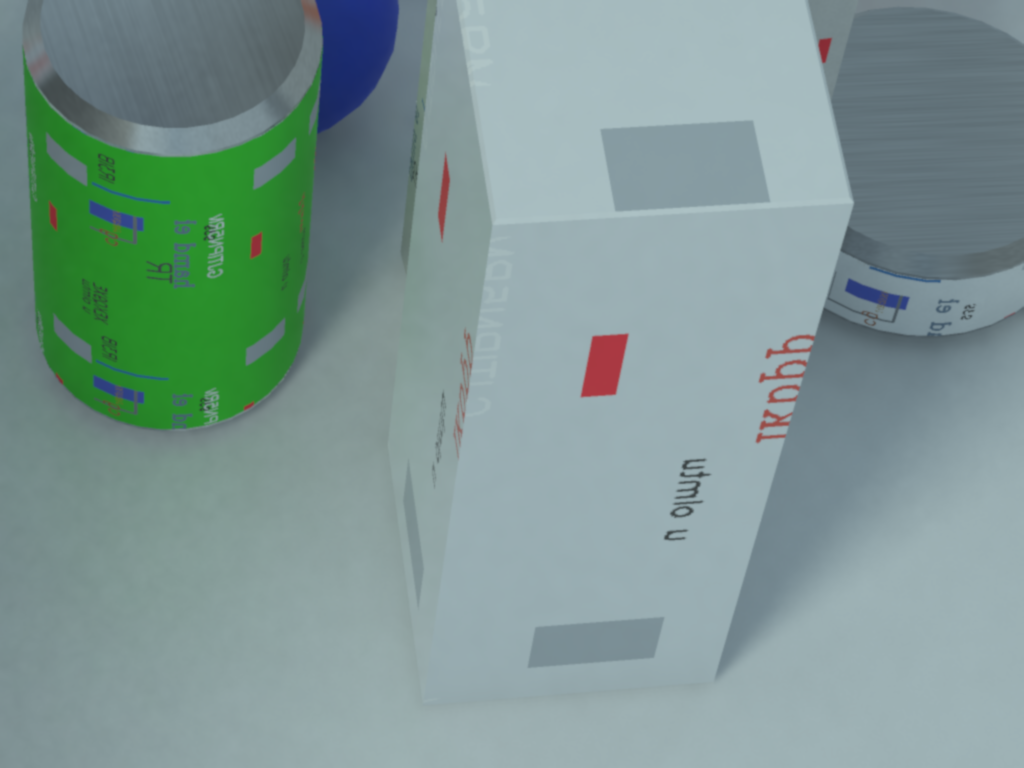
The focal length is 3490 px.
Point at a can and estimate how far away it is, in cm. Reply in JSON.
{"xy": [171, 199], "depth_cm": 76.8}
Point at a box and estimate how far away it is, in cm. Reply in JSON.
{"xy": [604, 331], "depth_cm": 69.1}
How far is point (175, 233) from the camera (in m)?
0.779
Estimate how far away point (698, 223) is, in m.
0.663
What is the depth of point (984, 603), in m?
0.848
